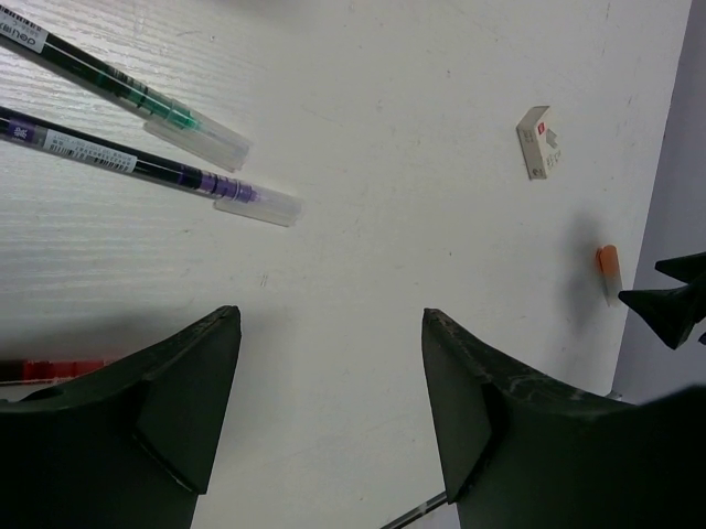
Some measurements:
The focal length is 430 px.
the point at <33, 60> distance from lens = 148 mm
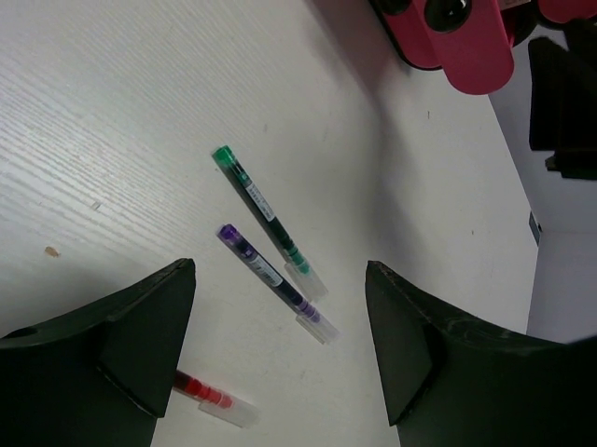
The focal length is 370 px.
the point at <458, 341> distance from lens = 67 mm
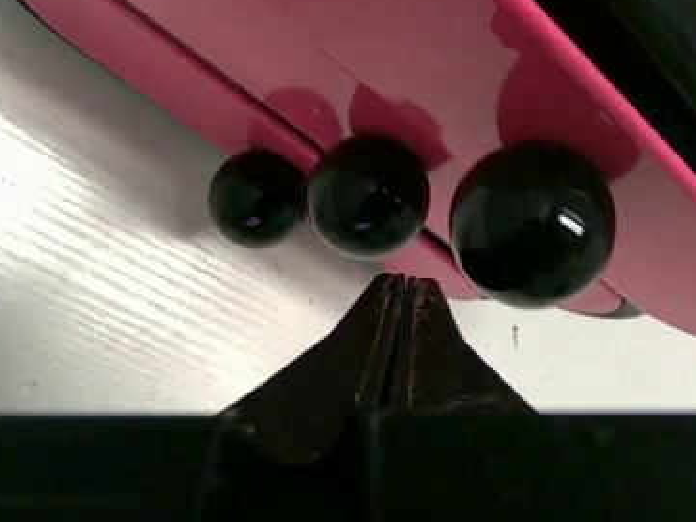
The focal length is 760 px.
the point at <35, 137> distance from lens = 233 mm
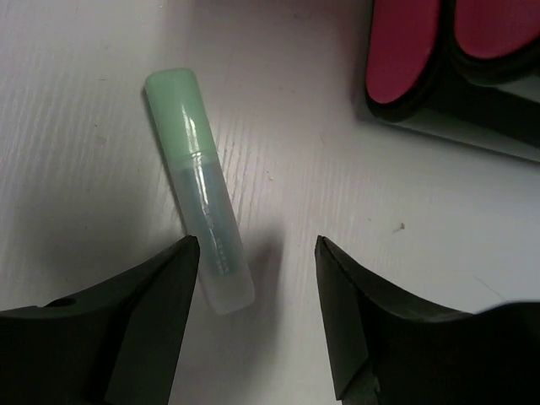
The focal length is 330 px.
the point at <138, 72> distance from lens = 159 mm
